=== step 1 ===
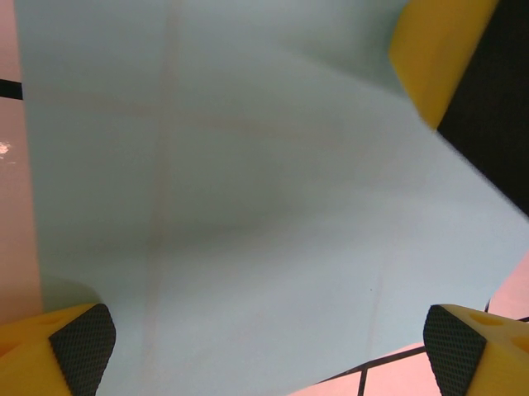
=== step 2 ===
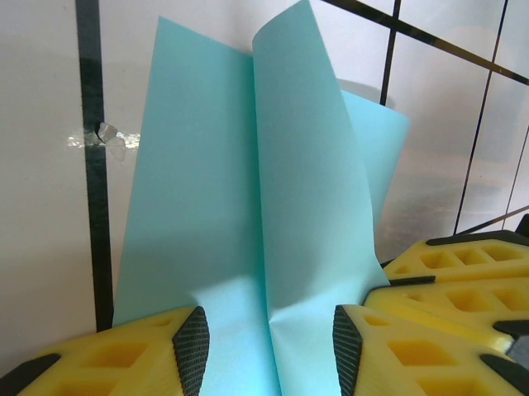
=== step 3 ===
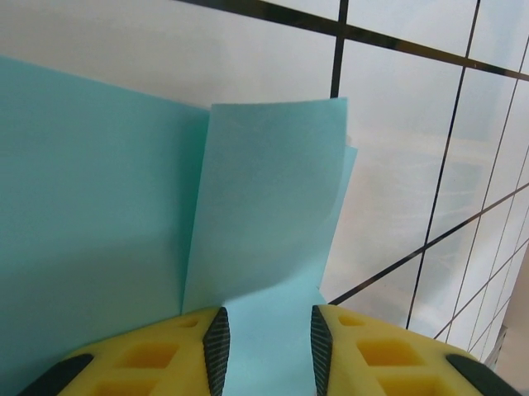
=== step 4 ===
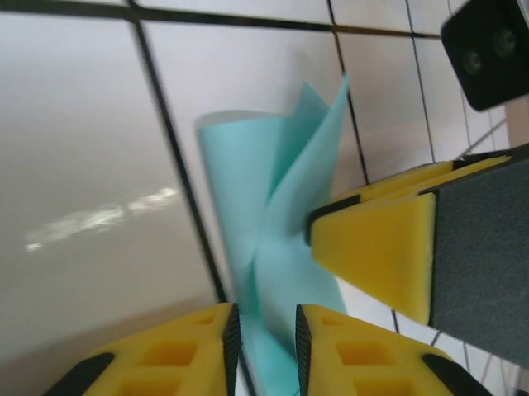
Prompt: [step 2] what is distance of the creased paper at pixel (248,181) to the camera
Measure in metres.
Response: ~0.092 meters

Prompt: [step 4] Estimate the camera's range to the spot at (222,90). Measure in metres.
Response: ~0.105 meters

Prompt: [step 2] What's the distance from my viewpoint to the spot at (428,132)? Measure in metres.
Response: ~0.150 meters

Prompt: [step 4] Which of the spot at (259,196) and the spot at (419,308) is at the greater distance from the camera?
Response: the spot at (259,196)

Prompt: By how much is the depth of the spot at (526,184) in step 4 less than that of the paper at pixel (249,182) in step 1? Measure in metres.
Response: 0.030 meters

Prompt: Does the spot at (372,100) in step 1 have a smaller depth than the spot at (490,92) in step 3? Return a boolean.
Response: true

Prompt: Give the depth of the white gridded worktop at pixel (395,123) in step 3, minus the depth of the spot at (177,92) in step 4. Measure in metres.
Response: 0.036 meters

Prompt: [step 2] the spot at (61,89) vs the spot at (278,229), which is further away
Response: the spot at (278,229)

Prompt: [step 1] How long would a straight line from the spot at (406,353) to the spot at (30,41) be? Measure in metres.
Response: ~0.195 meters

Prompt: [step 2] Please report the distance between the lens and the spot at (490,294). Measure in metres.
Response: ~0.101 meters

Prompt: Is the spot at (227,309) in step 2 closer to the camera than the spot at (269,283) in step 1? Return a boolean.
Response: true

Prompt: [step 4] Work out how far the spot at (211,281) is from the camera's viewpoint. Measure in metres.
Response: ~0.098 meters

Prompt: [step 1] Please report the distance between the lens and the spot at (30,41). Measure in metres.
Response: ~0.076 meters

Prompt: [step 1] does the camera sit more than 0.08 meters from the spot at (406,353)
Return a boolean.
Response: true

